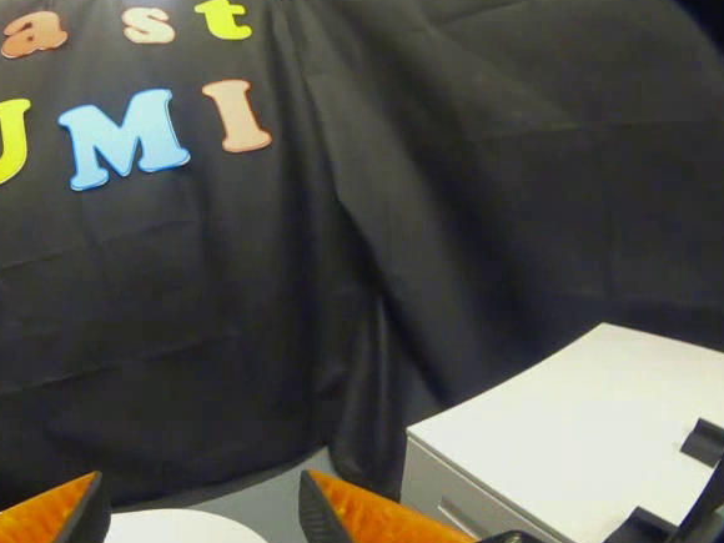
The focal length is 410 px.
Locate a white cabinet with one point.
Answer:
(577,441)

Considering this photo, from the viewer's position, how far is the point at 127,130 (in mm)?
1052

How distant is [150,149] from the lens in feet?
3.564

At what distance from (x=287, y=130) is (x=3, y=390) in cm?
131.2

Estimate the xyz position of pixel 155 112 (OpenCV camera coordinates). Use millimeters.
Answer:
(-607, -608, 1105)

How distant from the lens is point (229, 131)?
1.212m

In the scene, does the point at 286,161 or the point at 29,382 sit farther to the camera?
the point at 286,161

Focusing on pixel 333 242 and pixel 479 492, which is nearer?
pixel 479 492

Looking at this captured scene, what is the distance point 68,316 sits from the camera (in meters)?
0.900

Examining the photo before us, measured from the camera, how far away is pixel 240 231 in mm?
1212

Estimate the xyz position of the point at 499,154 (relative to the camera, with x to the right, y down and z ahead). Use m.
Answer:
(0.345, -0.308, 0.894)

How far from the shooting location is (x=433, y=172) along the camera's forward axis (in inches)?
42.02

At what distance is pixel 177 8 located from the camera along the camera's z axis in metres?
1.184

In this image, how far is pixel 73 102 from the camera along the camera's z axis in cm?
95.3

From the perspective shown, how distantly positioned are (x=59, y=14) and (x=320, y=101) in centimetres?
106.7

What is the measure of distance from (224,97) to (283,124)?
0.744ft

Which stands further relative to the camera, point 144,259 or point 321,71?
point 321,71

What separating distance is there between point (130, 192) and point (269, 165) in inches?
17.85
